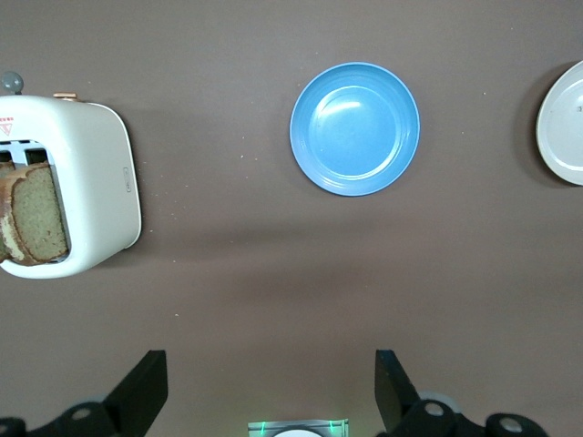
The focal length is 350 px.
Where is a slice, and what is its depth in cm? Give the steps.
Location: (31, 220)
Endpoints: (18, 169), (40, 263)
Size in the image = √((40 - 18)² + (263 - 169)²) = 97 px
True size ≈ 10.4 cm
Distance = focal length · true size / size in the image = 350 · 10.4 / 97 = 37.5 cm
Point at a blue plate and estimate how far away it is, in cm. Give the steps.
Location: (355, 116)
Endpoints: (354, 63), (354, 195)
Size in the image = 195 - 63 = 132 px
True size ≈ 20.0 cm
Distance = focal length · true size / size in the image = 350 · 20.0 / 132 = 53.0 cm
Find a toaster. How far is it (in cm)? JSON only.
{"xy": [82, 138], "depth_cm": 43.3}
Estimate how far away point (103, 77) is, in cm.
54.2
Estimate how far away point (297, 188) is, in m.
0.58
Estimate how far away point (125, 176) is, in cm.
53.1
